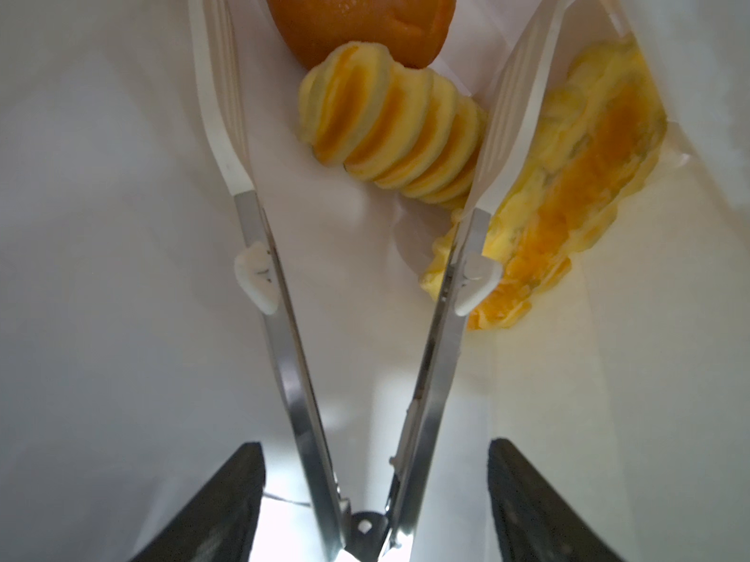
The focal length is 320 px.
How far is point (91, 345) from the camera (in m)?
0.13
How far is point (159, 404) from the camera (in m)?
0.14
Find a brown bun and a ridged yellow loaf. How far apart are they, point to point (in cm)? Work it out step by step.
Brown bun: pixel (362, 24), depth ≈ 15.0 cm
Ridged yellow loaf: pixel (394, 133), depth ≈ 15.3 cm
Difference across the image ≈ 4.9 cm
Depth difference = 15.3 - 15.0 = 0.3 cm
Total distance = √(difference across the image² + depth difference²) = √(4.9² + 0.3²) = 4.9 cm
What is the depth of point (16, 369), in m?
0.12
